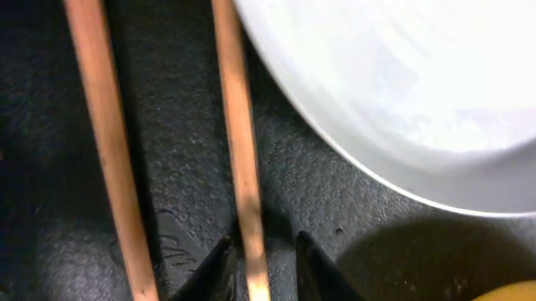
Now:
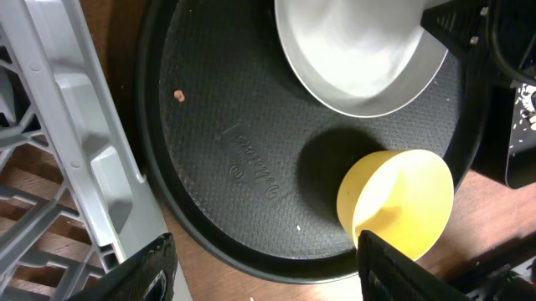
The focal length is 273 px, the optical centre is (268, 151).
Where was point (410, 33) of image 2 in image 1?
out of view
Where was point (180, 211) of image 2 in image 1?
out of view
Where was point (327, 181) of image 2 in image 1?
out of view
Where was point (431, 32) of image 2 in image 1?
out of view
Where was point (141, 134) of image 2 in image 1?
out of view
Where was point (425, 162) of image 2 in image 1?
out of view
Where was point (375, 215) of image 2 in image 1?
out of view
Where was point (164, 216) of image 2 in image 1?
out of view
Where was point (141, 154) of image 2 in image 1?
out of view
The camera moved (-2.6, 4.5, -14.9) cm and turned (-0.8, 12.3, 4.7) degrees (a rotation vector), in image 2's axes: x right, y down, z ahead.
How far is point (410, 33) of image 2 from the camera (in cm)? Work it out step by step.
Same point in image 1: out of view, so can't triangulate
Depth by eye ≈ 26.9 cm
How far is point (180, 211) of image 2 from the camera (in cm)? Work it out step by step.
Same point in image 1: out of view, so can't triangulate
Depth by eye ≈ 21.4 cm
